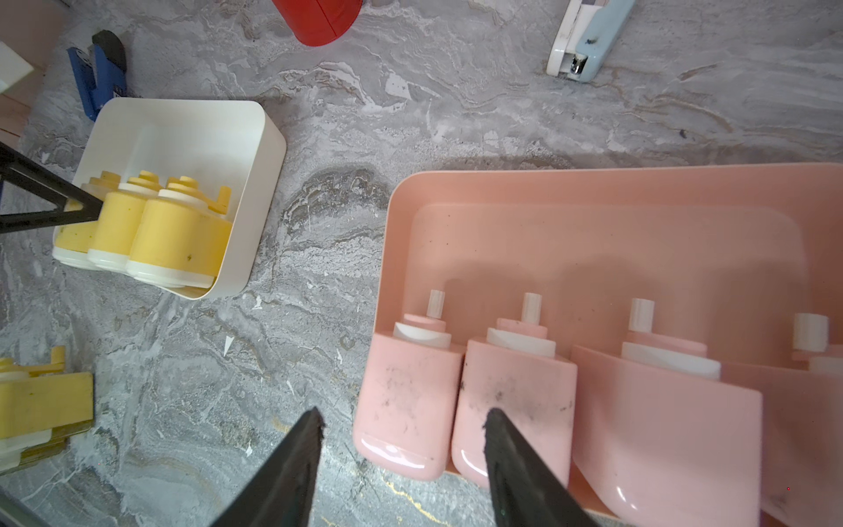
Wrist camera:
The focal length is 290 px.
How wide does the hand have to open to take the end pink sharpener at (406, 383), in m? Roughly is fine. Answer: Approximately 0.05 m
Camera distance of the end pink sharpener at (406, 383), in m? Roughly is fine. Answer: Approximately 0.16 m
